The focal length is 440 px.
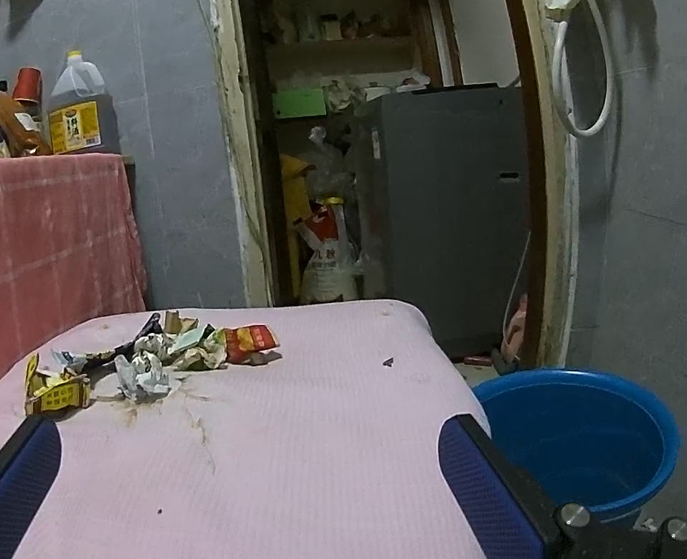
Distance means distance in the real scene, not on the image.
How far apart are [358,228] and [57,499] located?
1716 mm

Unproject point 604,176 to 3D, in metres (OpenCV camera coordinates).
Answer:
(0.633, -0.238, 0.892)

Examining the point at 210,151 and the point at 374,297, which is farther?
the point at 374,297

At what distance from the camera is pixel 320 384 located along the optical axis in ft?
1.140

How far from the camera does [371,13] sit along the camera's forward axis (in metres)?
1.941

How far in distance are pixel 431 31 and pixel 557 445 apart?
1.977m

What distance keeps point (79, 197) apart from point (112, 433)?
0.466 meters

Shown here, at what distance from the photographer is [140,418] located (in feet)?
0.950

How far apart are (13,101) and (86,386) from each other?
2.434 ft

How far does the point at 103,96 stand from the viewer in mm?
736

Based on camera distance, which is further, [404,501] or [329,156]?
[329,156]

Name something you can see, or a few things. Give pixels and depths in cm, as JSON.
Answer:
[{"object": "blue bucket", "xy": [579, 443], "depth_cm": 49.5}, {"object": "oil jug", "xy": [80, 113], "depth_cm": 70.9}, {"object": "table", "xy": [252, 522], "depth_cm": 20.7}]

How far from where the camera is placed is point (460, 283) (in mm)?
1349

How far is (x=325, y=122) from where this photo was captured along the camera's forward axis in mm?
1840

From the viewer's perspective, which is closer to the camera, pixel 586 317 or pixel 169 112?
pixel 169 112

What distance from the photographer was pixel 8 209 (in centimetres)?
41.1

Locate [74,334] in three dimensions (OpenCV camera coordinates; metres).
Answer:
(-0.334, 0.068, 0.475)

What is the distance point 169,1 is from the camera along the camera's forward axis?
0.745m
